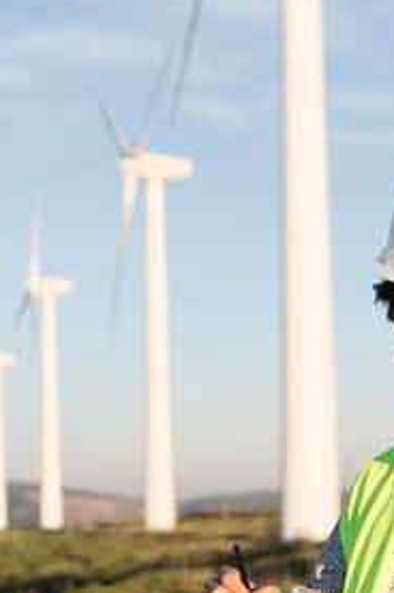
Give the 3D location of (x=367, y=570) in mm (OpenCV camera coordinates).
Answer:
(325, 523, 2576)

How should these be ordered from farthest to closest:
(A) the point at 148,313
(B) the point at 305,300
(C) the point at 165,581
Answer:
(A) the point at 148,313, (B) the point at 305,300, (C) the point at 165,581

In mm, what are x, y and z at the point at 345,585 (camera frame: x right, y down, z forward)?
(296, 575, 2682)

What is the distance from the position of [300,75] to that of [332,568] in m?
24.9

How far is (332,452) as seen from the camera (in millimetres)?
28070

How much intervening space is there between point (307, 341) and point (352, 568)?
25.1 meters

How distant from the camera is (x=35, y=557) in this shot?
36.5m

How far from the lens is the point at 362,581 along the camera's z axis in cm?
257

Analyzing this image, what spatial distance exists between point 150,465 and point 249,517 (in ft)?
33.3

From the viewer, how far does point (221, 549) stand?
31.4 meters

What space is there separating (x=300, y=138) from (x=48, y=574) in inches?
422

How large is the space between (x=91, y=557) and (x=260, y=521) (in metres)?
14.9

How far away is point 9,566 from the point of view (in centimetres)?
3384

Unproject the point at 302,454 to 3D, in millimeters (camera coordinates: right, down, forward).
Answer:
(2144, 3202, 27549)

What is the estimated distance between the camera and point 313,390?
90.7ft

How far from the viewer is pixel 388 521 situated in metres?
2.63

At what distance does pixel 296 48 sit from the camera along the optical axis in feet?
89.0

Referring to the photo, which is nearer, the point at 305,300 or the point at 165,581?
the point at 165,581

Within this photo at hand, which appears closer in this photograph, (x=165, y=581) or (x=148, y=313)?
(x=165, y=581)

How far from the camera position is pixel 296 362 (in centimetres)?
2776

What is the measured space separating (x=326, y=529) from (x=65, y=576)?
218 inches

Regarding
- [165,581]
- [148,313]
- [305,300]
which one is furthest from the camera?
[148,313]
